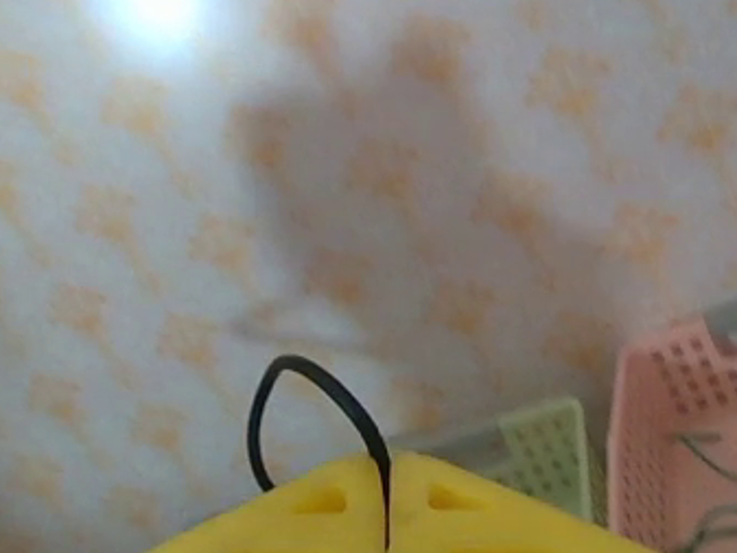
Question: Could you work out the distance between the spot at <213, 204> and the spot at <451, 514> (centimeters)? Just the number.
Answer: 58.6

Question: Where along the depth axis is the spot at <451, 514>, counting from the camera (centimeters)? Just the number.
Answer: 7.9

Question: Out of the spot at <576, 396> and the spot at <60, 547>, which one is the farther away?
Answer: spot at <60, 547>

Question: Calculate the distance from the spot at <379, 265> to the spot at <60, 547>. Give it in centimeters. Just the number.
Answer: 43.5

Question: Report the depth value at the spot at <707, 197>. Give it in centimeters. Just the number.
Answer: 58.6

